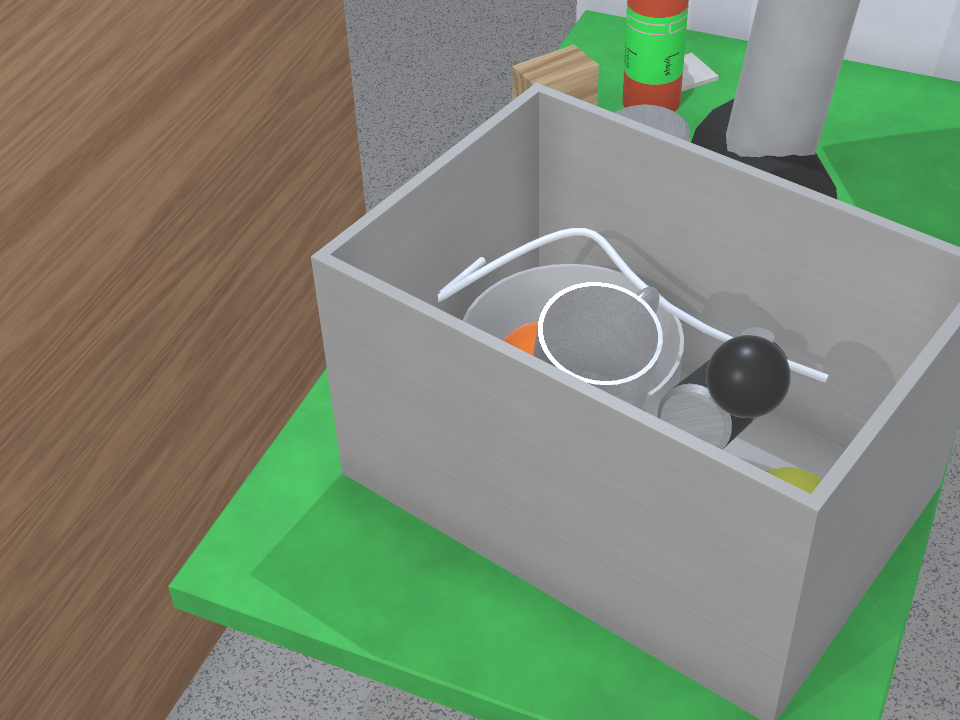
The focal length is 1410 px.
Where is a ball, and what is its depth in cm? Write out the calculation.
Location: (748, 376)
Edges: (706, 376), (790, 376)
Span in the image = 790 - 706 = 84 px
Real span: about 5.3 cm
Distance from the camera = focal length * real span / span in the image = 1410 * 5.3 / 84 = 89.0 cm
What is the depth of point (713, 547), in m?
0.861
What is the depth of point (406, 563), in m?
1.042
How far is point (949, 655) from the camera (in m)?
1.857
